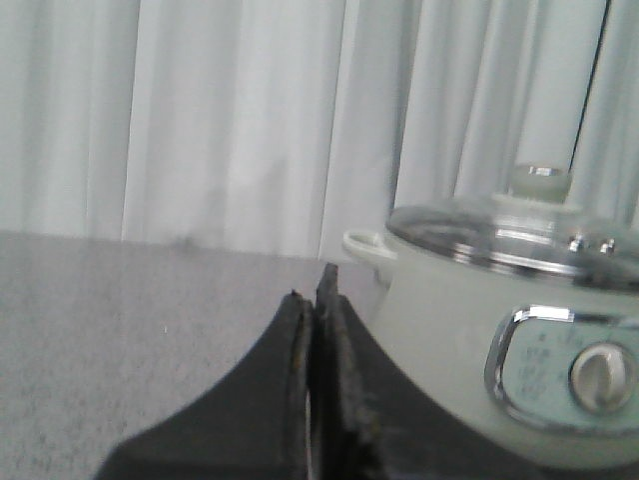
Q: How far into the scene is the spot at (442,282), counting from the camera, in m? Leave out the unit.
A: 0.337
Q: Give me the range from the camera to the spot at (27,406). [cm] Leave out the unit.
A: 34.2
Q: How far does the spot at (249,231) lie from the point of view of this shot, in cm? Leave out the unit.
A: 79.9
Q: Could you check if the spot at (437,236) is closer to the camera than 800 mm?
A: yes
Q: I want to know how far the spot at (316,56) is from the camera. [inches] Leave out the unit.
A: 29.2
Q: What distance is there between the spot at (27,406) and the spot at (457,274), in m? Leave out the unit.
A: 0.310
